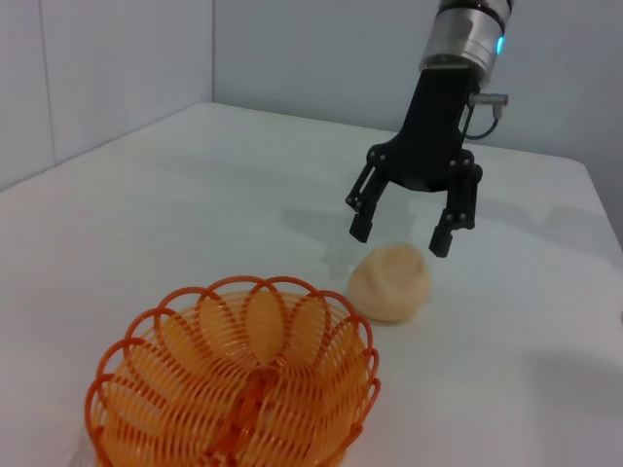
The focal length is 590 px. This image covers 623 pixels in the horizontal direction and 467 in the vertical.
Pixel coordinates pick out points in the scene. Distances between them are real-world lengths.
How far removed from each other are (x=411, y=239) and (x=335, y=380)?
25.2 cm

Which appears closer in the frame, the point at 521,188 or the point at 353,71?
the point at 521,188

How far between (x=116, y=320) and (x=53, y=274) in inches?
3.18

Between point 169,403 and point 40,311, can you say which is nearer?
point 169,403

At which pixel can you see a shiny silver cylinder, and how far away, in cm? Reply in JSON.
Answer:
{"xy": [464, 37], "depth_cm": 43.3}

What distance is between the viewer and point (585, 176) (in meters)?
0.805

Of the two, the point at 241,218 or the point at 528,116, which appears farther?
the point at 528,116

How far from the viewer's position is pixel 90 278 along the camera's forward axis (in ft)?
1.489

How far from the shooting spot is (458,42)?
43.2 cm

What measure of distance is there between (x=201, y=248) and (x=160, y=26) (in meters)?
0.399

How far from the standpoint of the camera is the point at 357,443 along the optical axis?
329 millimetres

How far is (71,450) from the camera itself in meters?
0.305

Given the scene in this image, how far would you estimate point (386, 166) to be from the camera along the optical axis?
1.435 ft

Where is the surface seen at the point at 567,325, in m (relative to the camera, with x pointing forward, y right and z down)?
(0.461, 0.202, 0.069)

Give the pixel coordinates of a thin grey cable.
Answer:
(494,125)

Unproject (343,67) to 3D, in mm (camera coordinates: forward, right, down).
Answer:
(899, 58, -255)

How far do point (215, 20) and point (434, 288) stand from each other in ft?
2.043

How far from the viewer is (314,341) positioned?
37.6cm

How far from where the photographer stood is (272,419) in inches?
12.75
